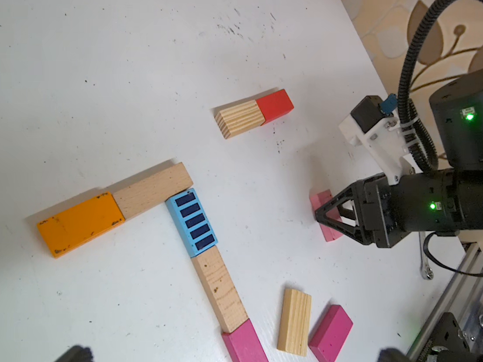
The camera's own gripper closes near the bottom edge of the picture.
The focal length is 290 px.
* **required lateral move for the ridged wood block seen at (293, 321):** Right.
* **forward reach from the gripper tips to the ridged wood block seen at (293, 321):** 0.164 m.
* **fingertips to the plain wood block seen at (153, 189) along approach axis:** 0.183 m.
* **distance from fingertips to the grained wood block seen at (238, 119):** 0.285 m.
* **fingertip advance needed to reach the orange block seen at (79, 224):** 0.135 m.
* **horizontal and vertical TCP correction for the red block seen at (274, 106):** 0.049 m to the right, then 0.014 m up.
* **side offset from the gripper to the loose magenta block seen at (330, 334):** 0.106 m to the right.
* **fingertips to the loose magenta block seen at (330, 334) along approach axis:** 0.166 m.
